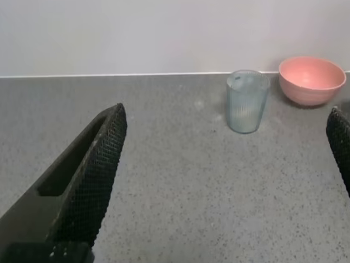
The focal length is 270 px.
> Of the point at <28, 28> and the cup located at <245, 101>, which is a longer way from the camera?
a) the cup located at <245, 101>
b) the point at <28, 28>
b)
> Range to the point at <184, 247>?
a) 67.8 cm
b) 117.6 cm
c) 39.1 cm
c)
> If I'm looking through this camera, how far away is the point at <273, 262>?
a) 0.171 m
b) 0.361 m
b)
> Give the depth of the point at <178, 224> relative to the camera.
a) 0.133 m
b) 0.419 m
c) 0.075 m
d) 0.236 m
b)
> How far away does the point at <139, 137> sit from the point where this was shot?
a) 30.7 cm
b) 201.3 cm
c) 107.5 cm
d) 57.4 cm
d)
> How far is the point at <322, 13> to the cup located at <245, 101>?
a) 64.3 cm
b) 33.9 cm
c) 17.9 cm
b)
